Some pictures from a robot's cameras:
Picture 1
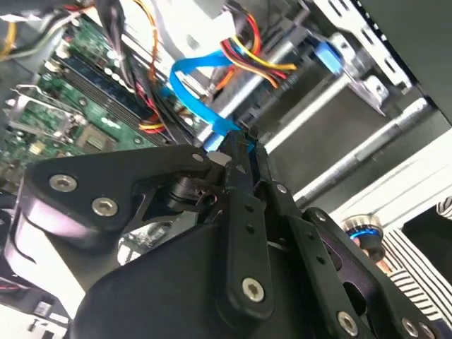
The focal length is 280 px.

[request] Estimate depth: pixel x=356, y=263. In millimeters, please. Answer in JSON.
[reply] {"result_mm": 98}
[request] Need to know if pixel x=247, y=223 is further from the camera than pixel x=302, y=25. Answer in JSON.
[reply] {"result": false}
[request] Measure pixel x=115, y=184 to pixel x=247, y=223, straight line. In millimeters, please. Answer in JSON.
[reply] {"result_mm": 39}
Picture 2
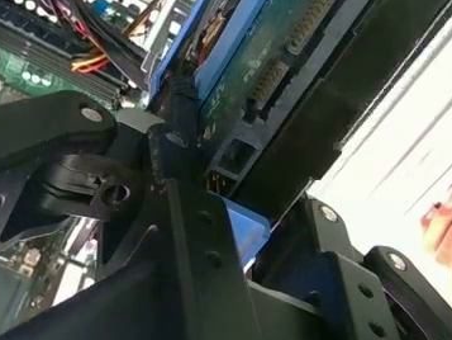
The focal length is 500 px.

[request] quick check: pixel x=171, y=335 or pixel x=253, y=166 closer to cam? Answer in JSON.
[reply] {"result": "pixel x=171, y=335"}
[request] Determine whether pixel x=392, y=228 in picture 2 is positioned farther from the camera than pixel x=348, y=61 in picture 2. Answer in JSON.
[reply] {"result": true}
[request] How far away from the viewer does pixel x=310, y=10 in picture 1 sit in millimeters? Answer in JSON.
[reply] {"result_mm": 177}
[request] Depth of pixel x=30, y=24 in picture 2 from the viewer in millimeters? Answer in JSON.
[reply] {"result_mm": 346}
